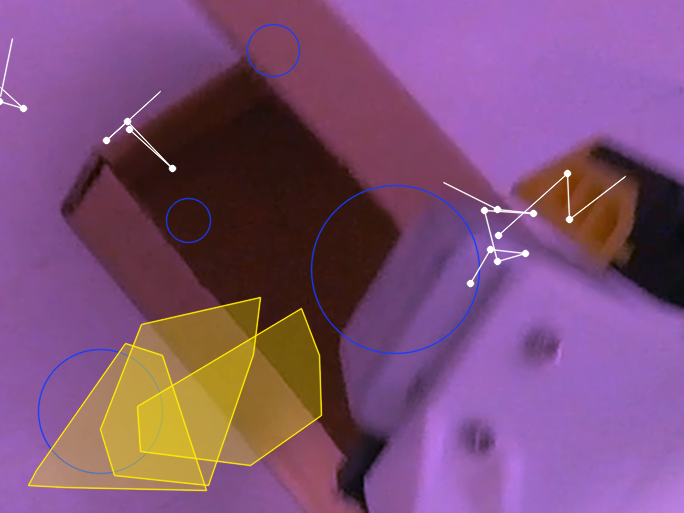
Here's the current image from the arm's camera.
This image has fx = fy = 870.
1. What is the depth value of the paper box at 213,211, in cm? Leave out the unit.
39.4
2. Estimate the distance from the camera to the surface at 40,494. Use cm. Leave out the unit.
30.2
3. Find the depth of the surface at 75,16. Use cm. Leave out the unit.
40.0
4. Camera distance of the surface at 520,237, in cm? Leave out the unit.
15.3
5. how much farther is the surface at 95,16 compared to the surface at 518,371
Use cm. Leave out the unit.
25.5
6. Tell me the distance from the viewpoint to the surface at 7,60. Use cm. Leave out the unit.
36.8
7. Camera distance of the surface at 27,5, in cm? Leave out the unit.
38.7
